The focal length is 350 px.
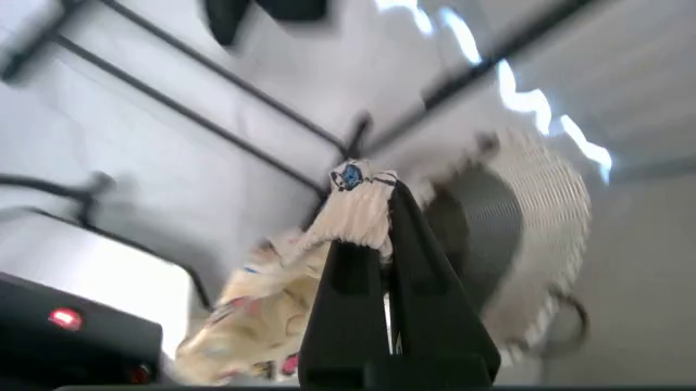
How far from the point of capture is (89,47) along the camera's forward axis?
78.6cm

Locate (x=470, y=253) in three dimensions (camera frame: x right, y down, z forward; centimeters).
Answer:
(31.8, 15.2, 88.7)

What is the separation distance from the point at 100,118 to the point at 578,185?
102.7 cm

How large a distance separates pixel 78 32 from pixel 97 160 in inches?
11.85

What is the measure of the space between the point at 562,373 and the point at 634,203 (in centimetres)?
59.8

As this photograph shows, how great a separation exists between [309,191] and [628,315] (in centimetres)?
99.1

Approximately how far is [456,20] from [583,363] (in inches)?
46.47

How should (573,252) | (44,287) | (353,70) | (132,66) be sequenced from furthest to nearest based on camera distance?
(353,70) → (132,66) → (573,252) → (44,287)

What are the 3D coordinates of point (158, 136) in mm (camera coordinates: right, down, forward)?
(-433, -133, 811)

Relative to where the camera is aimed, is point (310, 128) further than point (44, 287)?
Yes

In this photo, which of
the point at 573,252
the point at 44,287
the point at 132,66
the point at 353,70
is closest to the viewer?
the point at 44,287

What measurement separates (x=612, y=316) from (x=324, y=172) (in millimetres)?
966

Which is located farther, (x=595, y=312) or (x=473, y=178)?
(x=595, y=312)

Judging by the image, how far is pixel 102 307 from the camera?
1.719 ft

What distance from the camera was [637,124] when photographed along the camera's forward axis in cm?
105.0

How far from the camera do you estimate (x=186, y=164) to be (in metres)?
0.825

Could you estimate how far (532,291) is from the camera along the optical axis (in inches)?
25.15

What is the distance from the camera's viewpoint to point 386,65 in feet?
3.556

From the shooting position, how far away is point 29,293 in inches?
20.08

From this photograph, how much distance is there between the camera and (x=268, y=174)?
35.27 inches

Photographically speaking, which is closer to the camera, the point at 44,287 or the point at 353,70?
the point at 44,287

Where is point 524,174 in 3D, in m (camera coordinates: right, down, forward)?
(0.388, -0.041, 0.752)

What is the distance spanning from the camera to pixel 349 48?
3.419 feet
